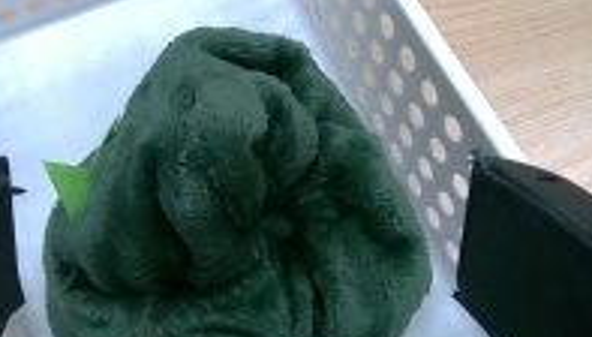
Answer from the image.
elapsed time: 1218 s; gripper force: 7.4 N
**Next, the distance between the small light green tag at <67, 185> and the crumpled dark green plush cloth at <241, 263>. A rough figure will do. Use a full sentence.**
Taking depth into account, the small light green tag at <67, 185> and the crumpled dark green plush cloth at <241, 263> are 58 millimeters apart.

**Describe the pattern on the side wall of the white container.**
Rows of round holes

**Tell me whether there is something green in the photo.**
Yes, there is something green in the photo.

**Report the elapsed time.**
The elapsed time is 1218 s.

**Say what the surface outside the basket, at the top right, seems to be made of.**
It seems to be made of wood or a wood-look material.

